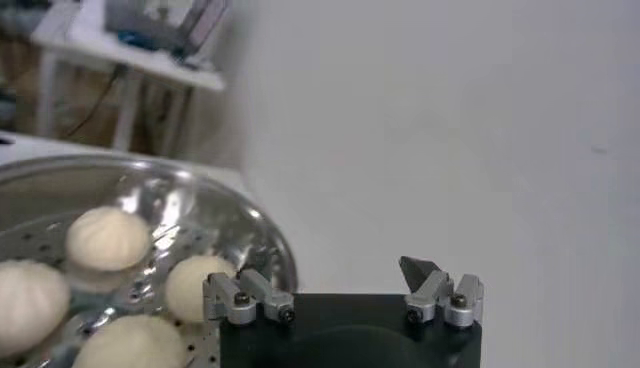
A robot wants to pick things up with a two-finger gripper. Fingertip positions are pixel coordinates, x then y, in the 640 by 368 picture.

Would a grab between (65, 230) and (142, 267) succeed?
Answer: Yes

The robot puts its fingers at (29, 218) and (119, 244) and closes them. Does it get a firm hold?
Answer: No

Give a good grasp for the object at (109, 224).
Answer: [[56, 242], [156, 248]]

